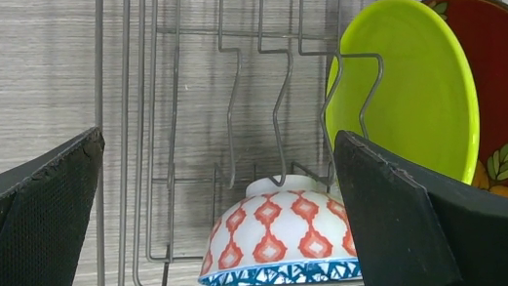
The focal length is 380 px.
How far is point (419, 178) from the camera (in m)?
0.10
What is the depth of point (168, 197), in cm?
29.8
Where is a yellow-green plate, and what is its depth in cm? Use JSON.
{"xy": [421, 114], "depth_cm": 20.6}
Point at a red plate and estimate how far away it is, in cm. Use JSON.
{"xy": [501, 43], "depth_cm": 19.3}
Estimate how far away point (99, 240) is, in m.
0.29
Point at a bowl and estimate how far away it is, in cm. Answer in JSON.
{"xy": [285, 234], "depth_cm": 19.9}
